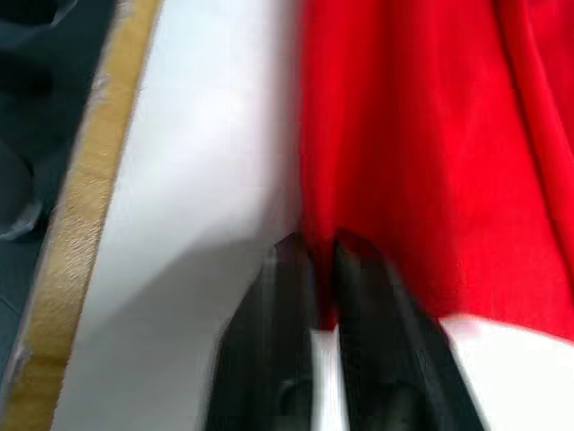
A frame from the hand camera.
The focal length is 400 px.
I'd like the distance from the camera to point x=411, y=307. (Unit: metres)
Point x=411, y=307 sits about 0.071 metres away.

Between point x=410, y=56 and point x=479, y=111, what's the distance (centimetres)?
Best guess: 3.3 centimetres.

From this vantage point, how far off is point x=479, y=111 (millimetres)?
It's 130 millimetres away.

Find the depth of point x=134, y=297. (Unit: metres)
It's 0.088 metres away.

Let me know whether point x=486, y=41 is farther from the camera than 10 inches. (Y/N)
N.

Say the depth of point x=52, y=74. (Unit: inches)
Estimated at 31.4 inches.

